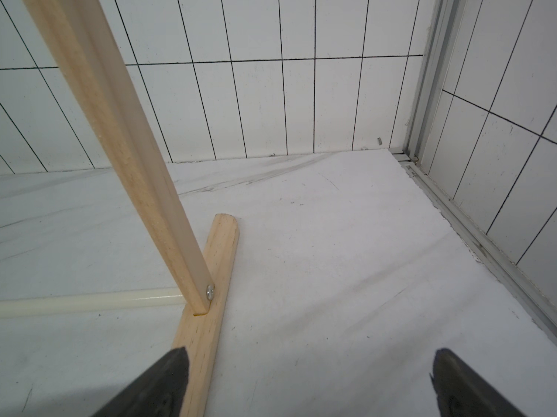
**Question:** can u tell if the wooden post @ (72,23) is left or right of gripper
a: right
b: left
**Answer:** b: left

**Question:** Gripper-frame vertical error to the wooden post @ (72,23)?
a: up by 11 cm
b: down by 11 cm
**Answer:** a: up by 11 cm

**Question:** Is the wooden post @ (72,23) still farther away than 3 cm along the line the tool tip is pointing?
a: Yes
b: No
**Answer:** a: Yes

